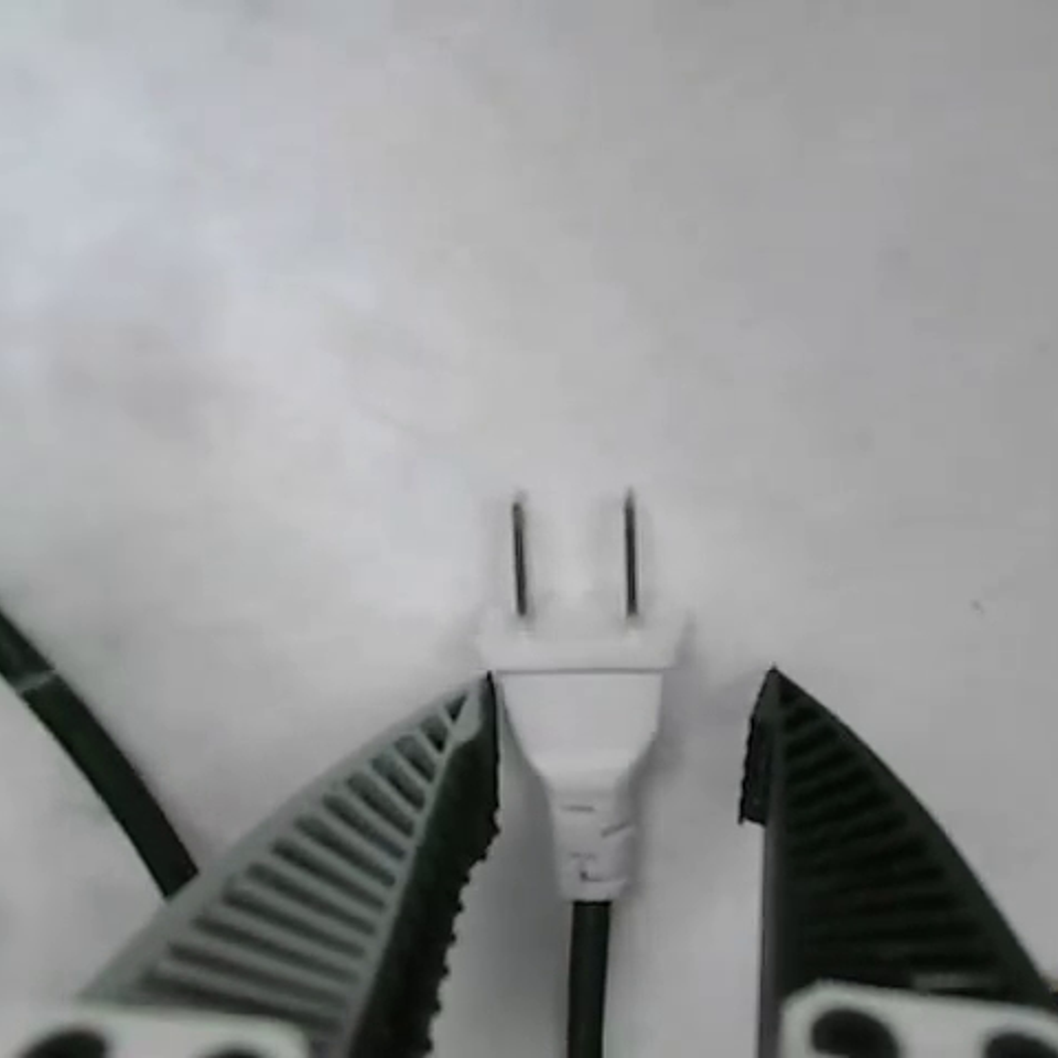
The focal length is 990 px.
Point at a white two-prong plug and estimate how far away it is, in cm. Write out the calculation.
Location: (580, 677)
Edges: (495, 675), (657, 709)
Span in pixels = sqrt((657 - 495)^2 + (709 - 675)^2) = 166 px
Real span ≈ 2.1 cm
Distance from the camera = focal length * real span / span in pixels = 990 * 2.1 / 166 = 12.5 cm
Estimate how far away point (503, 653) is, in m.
0.128
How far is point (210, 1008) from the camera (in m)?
0.080
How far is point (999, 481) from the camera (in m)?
0.117
